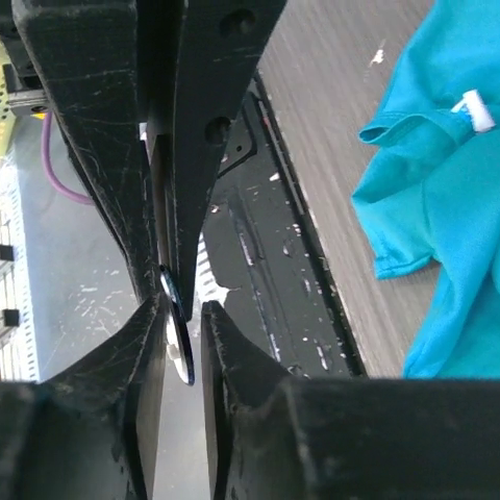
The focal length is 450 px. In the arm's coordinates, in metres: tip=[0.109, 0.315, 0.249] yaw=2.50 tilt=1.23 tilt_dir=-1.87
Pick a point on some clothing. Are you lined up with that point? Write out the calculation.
Clothing: at (499, 202)
Going straight down, the gripper lands at: (192, 303)
Offset right in the image ≈ 0.069 m
Offset up in the image ≈ 0.063 m
Image right, in the arm's axes = (cos(yaw), sin(yaw)) = (cos(2.50), sin(2.50)) = (-0.801, 0.598)
Image up, in the arm's axes = (-sin(yaw), cos(yaw)) = (-0.598, -0.801)
Move = offset right * image right + offset up * image up = 0.069 * (-0.801, 0.598) + 0.063 * (-0.598, -0.801) = (-0.093, -0.009) m
Target = tip + move = (0.109, 0.315) + (-0.093, -0.009) = (0.016, 0.306) m
Distance to move = sqrt((-0.093)^2 + (-0.009)^2) = 0.093 m
Lined up (within 0.02 m)? 0.093 >= 0.02, so no
